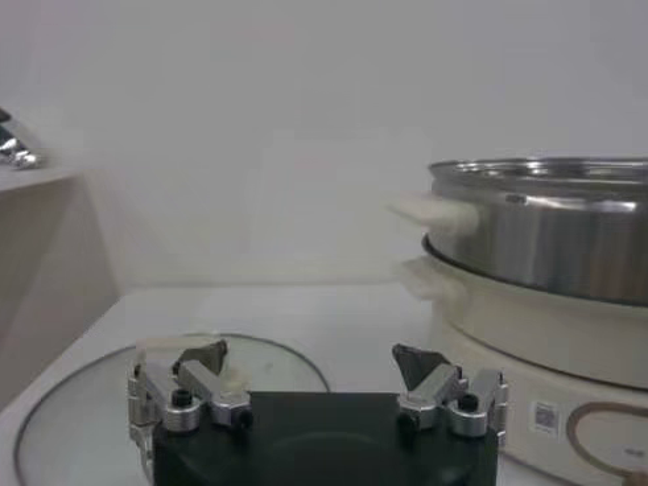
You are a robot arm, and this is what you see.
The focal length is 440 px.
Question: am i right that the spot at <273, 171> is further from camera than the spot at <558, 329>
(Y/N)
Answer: Y

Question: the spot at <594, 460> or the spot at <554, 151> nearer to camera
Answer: the spot at <594, 460>

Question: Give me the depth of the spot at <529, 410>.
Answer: 31.8 cm

